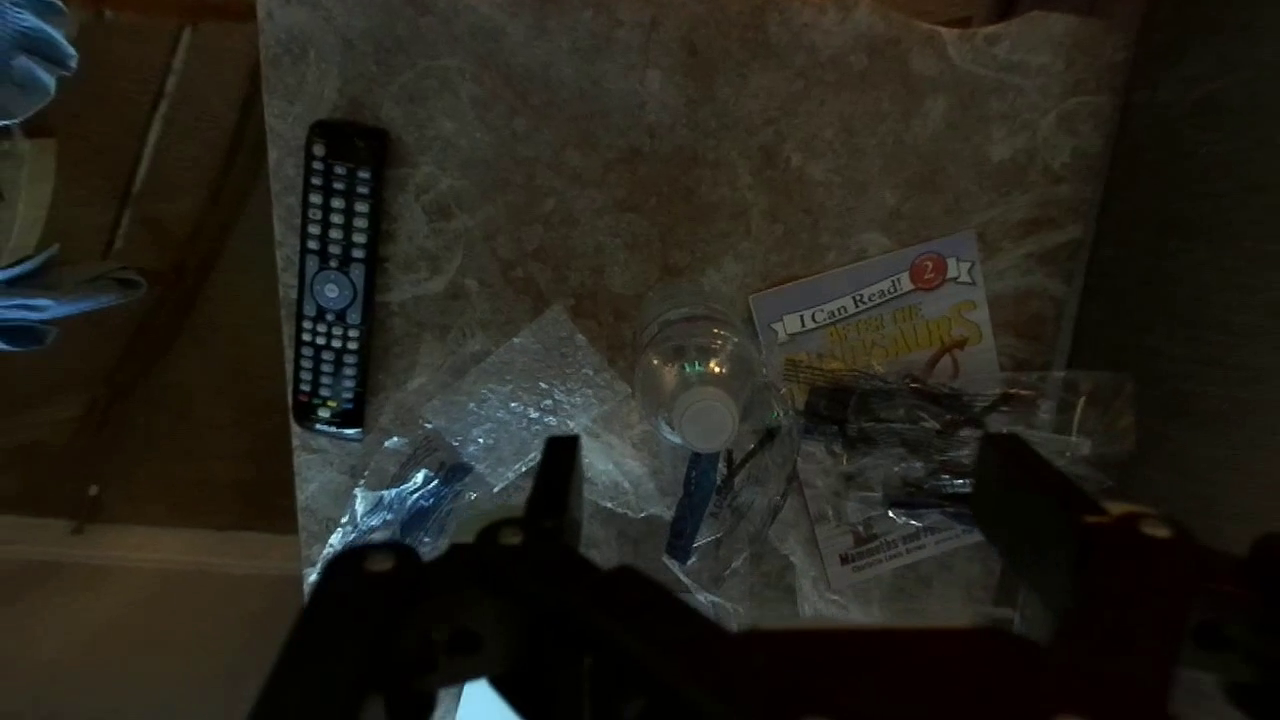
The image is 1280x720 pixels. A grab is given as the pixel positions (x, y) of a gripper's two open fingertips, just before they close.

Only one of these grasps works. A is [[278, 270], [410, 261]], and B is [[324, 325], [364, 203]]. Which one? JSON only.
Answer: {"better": "A", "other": "too_narrow"}

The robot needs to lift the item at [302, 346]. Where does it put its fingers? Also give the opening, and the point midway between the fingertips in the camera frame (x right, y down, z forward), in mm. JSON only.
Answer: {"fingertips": [[291, 277], [393, 296]], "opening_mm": 69, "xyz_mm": [-203, -54, 496]}

